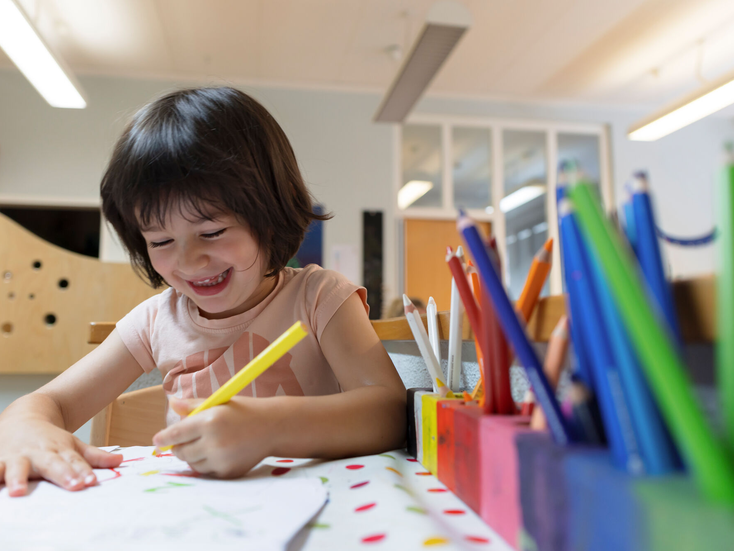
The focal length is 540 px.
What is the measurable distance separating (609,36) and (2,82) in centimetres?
387

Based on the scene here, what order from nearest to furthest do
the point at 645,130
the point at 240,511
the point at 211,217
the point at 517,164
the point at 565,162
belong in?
the point at 565,162 → the point at 240,511 → the point at 211,217 → the point at 645,130 → the point at 517,164

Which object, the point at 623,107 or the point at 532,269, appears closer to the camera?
the point at 532,269

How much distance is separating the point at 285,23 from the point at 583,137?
2.49 m

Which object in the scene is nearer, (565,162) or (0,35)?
(565,162)

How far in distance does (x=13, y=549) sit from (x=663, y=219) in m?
4.45

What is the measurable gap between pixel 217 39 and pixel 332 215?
282 centimetres

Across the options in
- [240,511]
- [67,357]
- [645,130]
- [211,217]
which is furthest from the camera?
[645,130]

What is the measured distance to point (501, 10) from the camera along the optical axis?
297cm

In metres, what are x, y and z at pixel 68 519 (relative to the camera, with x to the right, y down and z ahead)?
(-0.17, 0.14, 0.30)

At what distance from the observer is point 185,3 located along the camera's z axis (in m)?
2.87

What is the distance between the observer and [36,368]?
6.60 feet

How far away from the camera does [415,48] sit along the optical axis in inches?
93.5

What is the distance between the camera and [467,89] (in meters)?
3.99

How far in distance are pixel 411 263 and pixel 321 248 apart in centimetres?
66

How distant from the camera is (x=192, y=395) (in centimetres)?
66

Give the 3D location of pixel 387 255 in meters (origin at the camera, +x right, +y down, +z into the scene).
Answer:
(0.14, -0.14, 3.83)

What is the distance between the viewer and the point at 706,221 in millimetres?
4175

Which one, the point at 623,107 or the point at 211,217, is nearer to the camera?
the point at 211,217

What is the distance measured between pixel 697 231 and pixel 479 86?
6.68 ft

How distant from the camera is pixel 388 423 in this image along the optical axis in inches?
19.6

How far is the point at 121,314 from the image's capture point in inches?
80.0

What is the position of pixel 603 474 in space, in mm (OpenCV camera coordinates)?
(90, 76, 205)
